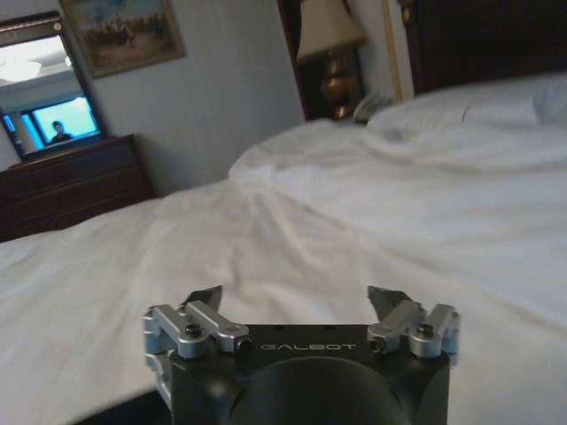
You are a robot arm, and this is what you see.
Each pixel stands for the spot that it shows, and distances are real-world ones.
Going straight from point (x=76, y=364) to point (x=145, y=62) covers 118 in.
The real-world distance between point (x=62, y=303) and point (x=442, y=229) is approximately 25 in.
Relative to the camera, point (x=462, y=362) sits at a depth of 12 in.
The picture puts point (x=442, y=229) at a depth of 16 in.
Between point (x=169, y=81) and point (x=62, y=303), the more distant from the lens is point (x=169, y=81).
